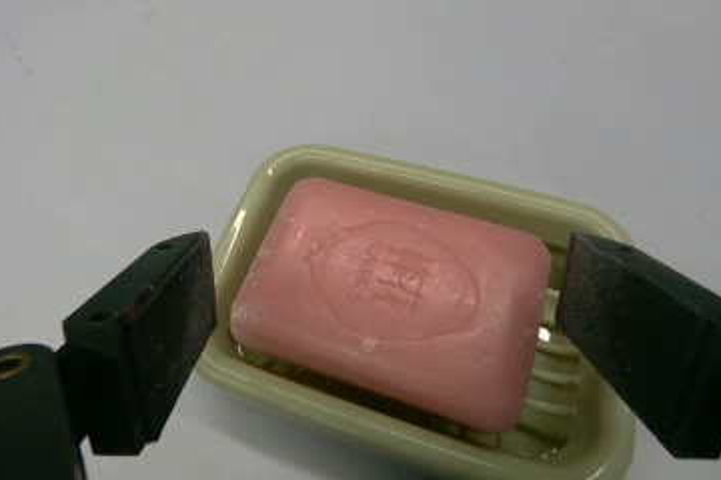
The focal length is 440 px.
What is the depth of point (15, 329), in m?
0.162
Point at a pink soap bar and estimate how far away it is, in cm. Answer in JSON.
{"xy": [389, 299], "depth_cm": 11.1}
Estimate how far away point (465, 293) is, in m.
0.110
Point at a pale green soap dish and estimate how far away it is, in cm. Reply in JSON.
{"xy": [569, 443], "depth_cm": 10.9}
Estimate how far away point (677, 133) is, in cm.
18.3
